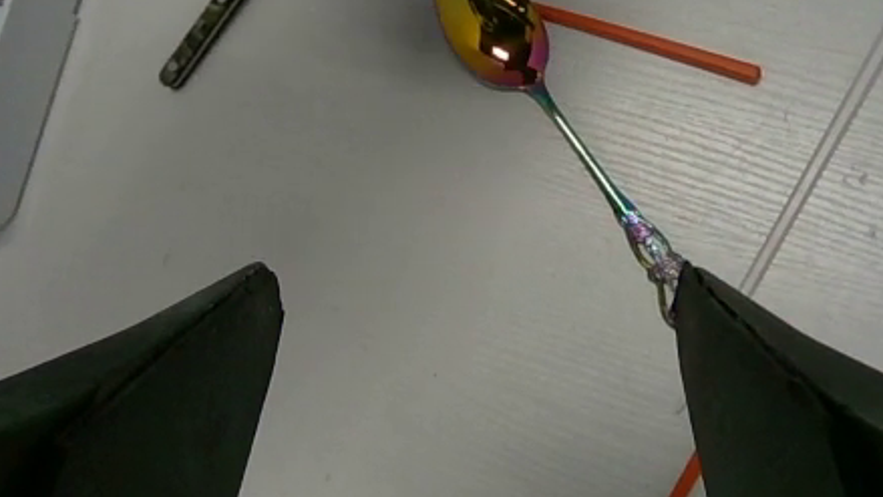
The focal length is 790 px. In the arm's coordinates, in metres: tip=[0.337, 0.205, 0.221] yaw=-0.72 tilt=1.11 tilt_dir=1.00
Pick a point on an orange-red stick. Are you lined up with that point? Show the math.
Orange-red stick: at (662, 47)
Spot straight below the gripper: (632, 326)
Gap right in the image ≈ 0.017 m
Gap up in the image ≈ 0.124 m
Image right, in the arm's axes = (cos(yaw), sin(yaw)) = (cos(-0.72), sin(-0.72)) = (0.752, -0.659)
Image up, in the arm's axes = (-sin(yaw), cos(yaw)) = (0.659, 0.752)
Move = gap right · image right + gap up · image up = 0.017 · (0.752, -0.659) + 0.124 · (0.659, 0.752) = (0.095, 0.082) m
Goal = tip + move = (0.337, 0.205) + (0.095, 0.082) = (0.432, 0.287) m
Distance to move = √(0.095² + 0.082²) = 0.125 m
Lined up (within 0.02 m)? 0.125 ≥ 0.02, so no
